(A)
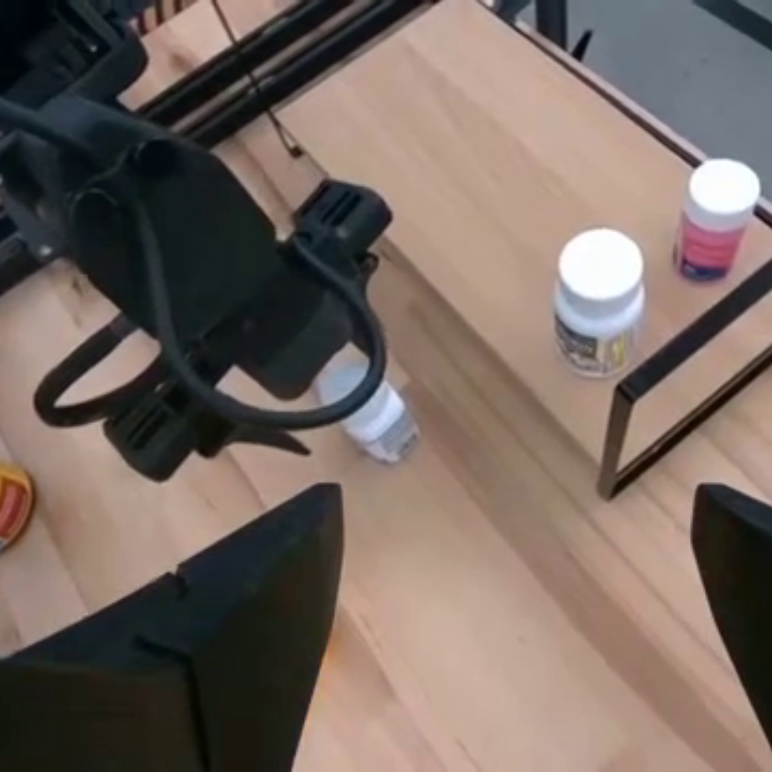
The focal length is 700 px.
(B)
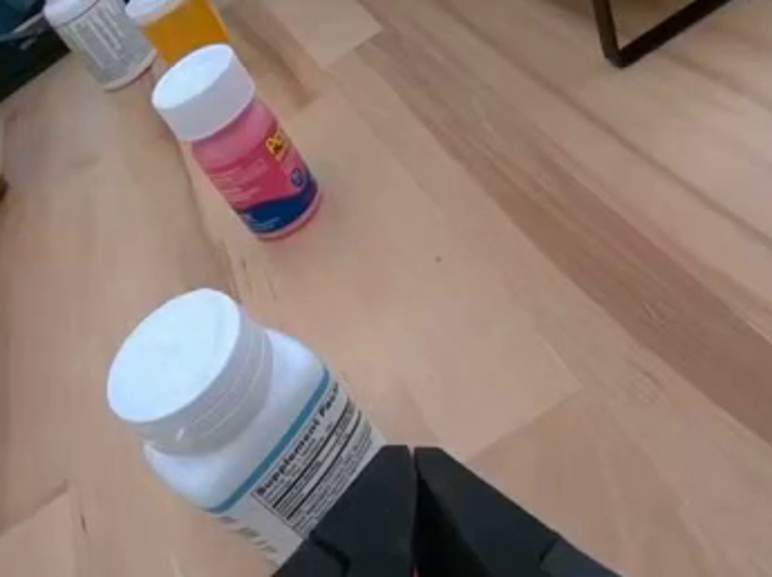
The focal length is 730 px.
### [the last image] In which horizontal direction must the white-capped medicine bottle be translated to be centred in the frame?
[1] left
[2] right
2

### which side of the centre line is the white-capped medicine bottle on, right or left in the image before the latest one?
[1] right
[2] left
1

